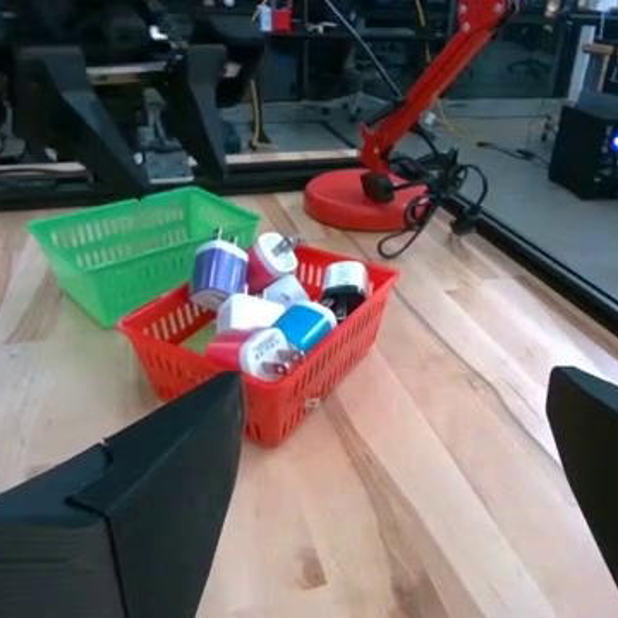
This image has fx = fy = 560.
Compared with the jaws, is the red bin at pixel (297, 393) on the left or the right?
left

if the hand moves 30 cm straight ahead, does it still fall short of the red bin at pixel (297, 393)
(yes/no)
No

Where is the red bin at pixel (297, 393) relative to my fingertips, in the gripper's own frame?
4.5 cm left, 9.4 cm down, 17.1 cm forward

